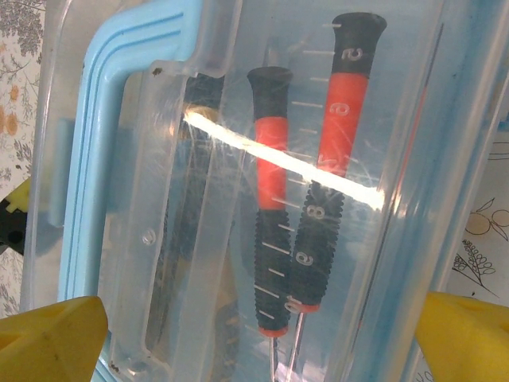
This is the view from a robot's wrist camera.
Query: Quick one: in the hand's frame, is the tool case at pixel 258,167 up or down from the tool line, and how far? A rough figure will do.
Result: Up: 0.03 meters
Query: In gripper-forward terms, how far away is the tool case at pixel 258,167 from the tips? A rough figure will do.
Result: Roughly 0.05 meters
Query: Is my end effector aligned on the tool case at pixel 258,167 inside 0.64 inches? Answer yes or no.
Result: No
